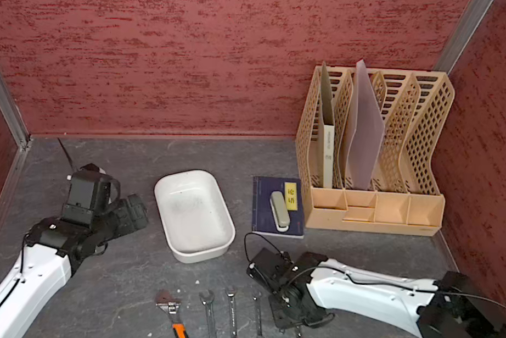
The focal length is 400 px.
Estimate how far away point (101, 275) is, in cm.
94.5
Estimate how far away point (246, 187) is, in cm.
112.2
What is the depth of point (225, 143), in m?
1.22
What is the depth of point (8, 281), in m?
0.50
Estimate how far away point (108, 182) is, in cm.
64.3
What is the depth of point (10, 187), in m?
1.16
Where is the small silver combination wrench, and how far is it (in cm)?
(260, 337), 86.0 cm
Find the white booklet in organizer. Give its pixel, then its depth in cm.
(330, 130), 85.8 cm
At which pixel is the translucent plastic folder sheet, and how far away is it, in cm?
(365, 144), 97.5 cm
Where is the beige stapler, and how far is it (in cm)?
(277, 203), 103.5 cm
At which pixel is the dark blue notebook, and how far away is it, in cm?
(263, 221), 103.5 cm
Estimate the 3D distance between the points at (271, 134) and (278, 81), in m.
0.21
